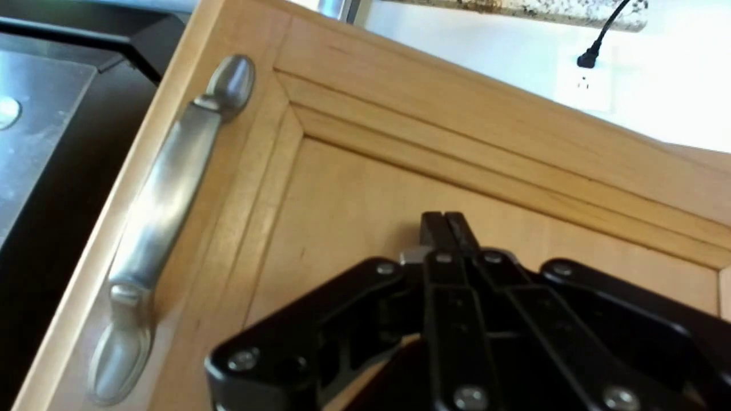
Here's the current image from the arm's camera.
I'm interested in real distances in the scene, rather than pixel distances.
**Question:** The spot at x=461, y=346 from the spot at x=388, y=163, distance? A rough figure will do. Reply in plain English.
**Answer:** ~0.11 meters

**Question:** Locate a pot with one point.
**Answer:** The camera can't see the pot from here.

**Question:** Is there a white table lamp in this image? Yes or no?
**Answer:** No

